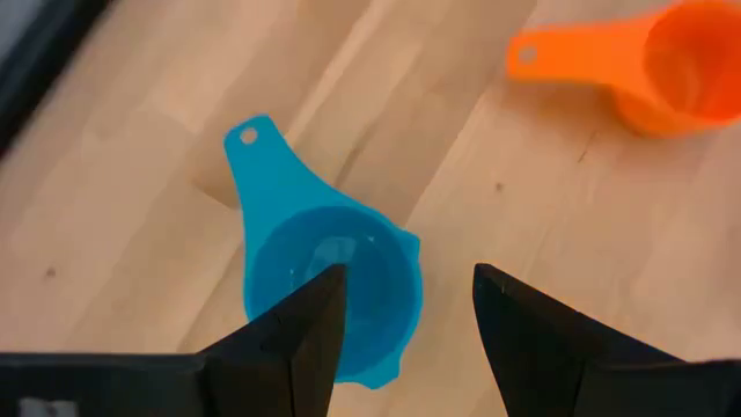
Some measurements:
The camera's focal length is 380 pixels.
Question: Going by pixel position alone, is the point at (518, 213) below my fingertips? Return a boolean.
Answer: false

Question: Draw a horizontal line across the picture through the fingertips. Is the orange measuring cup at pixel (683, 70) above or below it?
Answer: above

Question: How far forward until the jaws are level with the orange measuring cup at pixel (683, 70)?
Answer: about 14.5 centimetres

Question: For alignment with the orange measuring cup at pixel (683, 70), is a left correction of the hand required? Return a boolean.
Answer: false

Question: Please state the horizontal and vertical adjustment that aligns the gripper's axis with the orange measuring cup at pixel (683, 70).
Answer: right 17.7 centimetres, then up 6.0 centimetres

